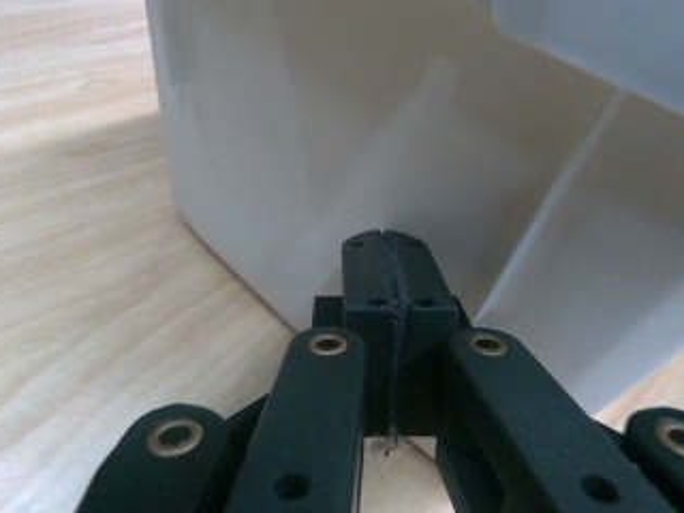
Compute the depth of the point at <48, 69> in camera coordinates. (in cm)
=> 25.9
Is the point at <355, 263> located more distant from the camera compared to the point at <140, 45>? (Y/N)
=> N
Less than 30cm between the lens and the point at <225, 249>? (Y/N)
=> Y
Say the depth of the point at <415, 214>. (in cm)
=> 9.5
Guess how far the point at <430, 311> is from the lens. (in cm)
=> 7.6
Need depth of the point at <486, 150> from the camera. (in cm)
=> 7.9
